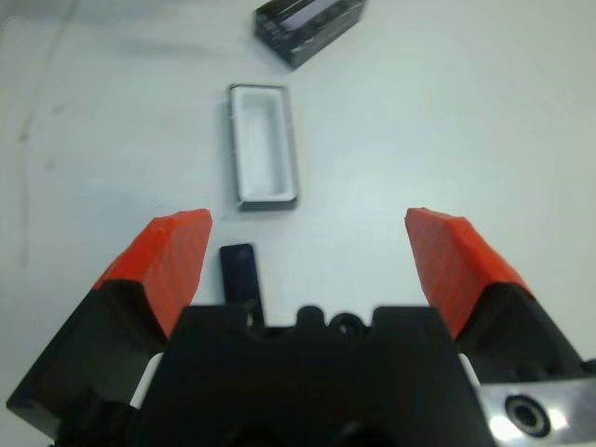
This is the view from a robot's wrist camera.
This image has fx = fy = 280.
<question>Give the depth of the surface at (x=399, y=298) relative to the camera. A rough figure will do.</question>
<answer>That's 0.22 meters.</answer>
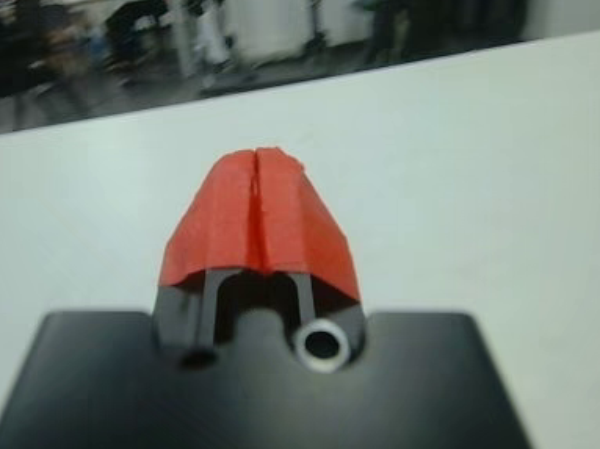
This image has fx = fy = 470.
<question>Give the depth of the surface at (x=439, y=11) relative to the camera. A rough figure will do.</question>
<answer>That's 1.62 meters.</answer>
